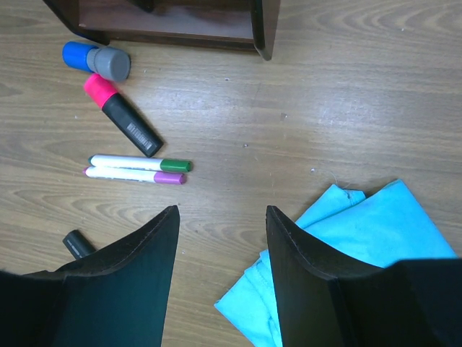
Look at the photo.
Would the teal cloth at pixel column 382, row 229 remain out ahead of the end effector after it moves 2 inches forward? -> No
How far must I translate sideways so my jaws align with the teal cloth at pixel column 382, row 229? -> Right 0.136 metres
